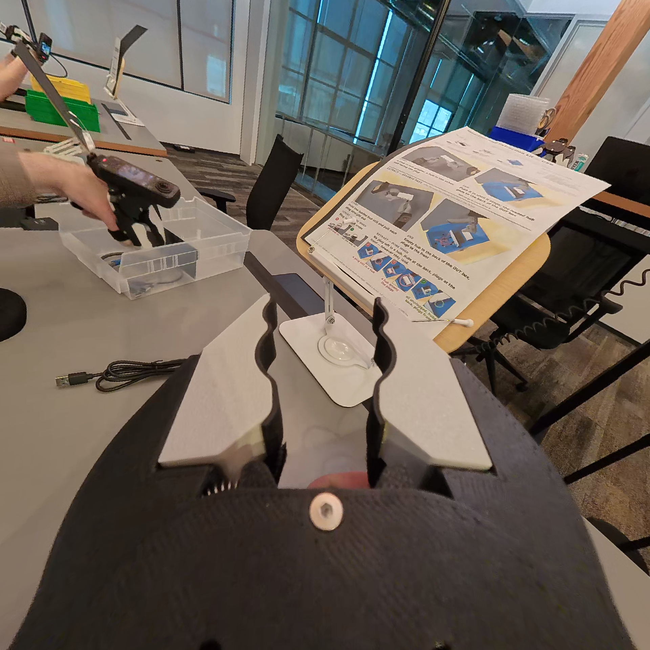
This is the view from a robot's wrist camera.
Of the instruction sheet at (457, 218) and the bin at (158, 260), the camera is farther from the bin.
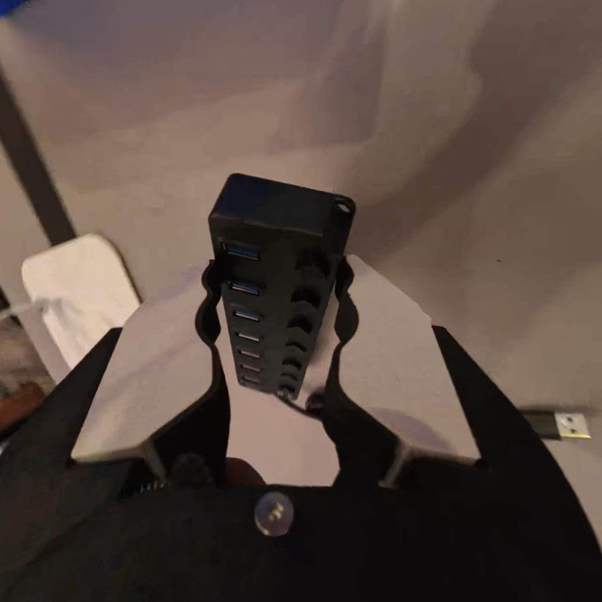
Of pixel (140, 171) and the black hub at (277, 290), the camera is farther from pixel (140, 171).
